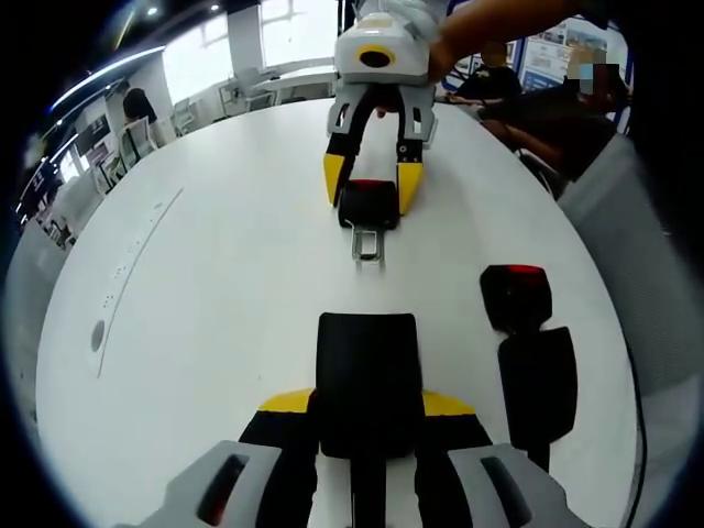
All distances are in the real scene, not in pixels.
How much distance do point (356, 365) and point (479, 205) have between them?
213 mm

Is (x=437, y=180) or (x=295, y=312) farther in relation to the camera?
(x=437, y=180)

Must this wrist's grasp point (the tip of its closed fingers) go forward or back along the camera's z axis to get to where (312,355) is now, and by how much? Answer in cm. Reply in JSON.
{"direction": "forward", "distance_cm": 2.1}

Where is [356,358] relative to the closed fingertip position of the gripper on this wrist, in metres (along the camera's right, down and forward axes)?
(-0.006, -0.024, -0.013)

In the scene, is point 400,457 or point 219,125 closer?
point 400,457

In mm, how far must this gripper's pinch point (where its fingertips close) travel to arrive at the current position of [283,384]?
53

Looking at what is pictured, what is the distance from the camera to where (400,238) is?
189 millimetres

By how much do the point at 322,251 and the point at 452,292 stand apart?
105mm

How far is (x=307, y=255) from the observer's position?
0.180m

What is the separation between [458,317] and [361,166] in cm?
20.7

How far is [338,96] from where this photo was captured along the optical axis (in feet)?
0.549

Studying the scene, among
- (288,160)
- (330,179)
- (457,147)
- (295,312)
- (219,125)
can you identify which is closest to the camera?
(295,312)

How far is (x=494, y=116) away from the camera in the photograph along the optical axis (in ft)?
2.135

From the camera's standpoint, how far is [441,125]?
1.194 ft

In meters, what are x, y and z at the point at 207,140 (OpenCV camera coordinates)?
(-0.384, -0.352, 0.394)

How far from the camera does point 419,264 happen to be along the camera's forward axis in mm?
175

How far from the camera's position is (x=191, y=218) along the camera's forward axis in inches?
8.53

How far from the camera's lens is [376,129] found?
0.334m

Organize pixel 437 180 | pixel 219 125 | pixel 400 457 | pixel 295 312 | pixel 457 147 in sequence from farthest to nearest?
pixel 219 125
pixel 457 147
pixel 437 180
pixel 295 312
pixel 400 457

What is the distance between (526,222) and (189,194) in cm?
44.2

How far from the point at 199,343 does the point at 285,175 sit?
211 mm

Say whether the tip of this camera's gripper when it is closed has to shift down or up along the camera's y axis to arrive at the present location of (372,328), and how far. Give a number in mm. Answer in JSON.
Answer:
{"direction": "up", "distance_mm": 37}

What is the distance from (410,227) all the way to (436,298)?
7.2 cm

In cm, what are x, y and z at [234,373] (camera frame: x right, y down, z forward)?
(-8.4, 5.9, 12.8)

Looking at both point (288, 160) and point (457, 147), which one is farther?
point (457, 147)

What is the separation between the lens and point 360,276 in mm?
169

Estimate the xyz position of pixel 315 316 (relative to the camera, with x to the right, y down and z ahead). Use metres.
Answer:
(-0.032, 0.022, 0.151)
